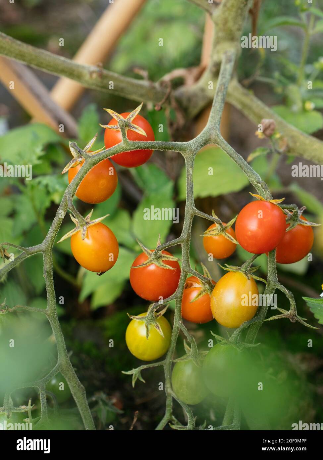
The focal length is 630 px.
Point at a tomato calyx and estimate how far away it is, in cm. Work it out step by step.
Position in the image: (81, 225)
Opposite edges: (57, 241), (108, 214)
Span in pixels = √((108 - 57)² + (241 - 214)²) = 58 px
Actual span ≈ 2.6 cm
Depth = focal length · actual span / span in pixels = 630 · 2.6 / 58 = 28.2 cm
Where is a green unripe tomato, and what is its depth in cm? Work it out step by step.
Position in the image: (221, 370)
Opposite edges: (220, 396), (222, 345)
Span in pixels = √((222 - 220)² + (396 - 345)²) = 51 px
Actual span ≈ 2.4 cm
Depth = focal length · actual span / span in pixels = 630 · 2.4 / 51 = 29.6 cm
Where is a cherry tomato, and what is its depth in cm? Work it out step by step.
Position in the image: (234, 299)
Opposite edges: (227, 327), (241, 273)
Span in pixels = √((241 - 227)² + (327 - 273)²) = 56 px
Actual span ≈ 2.5 cm
Depth = focal length · actual span / span in pixels = 630 · 2.5 / 56 = 28.1 cm
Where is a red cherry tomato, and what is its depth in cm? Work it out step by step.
Position in the image: (131, 136)
Opposite edges: (129, 112), (129, 167)
Span in pixels = 167 - 112 = 55 px
Actual span ≈ 2.6 cm
Depth = focal length · actual span / span in pixels = 630 · 2.6 / 55 = 29.8 cm
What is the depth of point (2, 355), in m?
0.34
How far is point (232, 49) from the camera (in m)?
0.43
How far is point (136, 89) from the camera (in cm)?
45.1
